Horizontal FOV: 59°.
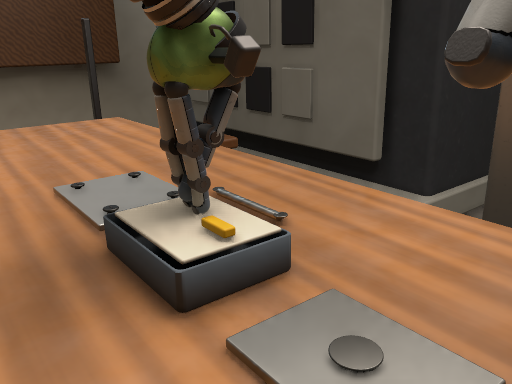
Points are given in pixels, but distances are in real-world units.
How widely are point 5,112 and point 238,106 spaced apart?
207.3cm

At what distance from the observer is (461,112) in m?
2.621

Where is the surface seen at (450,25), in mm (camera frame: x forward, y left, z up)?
(2352, -1009, 864)

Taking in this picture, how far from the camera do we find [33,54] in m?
3.766

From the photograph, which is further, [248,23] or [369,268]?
[248,23]

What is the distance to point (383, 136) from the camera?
9.091 feet

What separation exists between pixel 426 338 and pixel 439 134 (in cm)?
246.2

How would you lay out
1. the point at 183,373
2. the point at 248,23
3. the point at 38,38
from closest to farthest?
the point at 183,373 → the point at 248,23 → the point at 38,38

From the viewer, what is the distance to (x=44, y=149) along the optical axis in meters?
0.883

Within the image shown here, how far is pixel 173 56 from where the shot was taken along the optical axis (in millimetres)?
355

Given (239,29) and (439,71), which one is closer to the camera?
(239,29)

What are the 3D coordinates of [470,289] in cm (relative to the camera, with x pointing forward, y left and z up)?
(35.5, -16.8, -7.6)

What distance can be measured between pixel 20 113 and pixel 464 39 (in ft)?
14.919

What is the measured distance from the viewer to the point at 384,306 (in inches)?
13.17

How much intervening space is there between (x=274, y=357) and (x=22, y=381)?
0.489 ft

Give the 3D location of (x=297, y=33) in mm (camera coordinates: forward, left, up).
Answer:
(2976, -272, 1040)

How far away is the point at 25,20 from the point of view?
3674mm

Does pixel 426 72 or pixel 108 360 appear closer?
pixel 108 360

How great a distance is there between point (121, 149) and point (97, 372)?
64.6 cm

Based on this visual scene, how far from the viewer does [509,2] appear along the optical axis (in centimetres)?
10.0

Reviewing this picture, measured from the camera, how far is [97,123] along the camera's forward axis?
1175 millimetres

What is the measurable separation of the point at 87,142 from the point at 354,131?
2098mm

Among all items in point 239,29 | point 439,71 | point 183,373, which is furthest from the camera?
point 439,71
